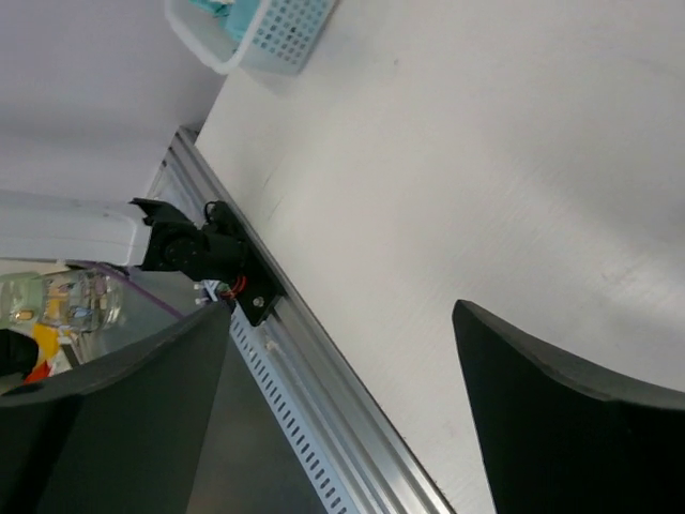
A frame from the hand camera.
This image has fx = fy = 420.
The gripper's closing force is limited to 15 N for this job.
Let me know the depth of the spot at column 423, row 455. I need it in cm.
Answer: 38.1
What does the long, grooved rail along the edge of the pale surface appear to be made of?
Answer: Silver-coloured metal, possibly aluminium.
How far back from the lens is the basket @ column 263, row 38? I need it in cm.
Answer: 46.1
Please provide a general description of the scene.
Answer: The view looks down past two dark gripper fingers onto a mostly bare, pale work surface bordered by a metallic rail. A perforated basket holding something blue-green sits at the top, and a black mechanical device is mounted by the rail. Various items, including clear containers, are visible at the left.
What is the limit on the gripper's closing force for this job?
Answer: The gripper's closing force is limited to 15 N.
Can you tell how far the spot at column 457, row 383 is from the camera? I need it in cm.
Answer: 36.8
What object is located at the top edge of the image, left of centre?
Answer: It is a light-coloured plastic basket with a perforated side.
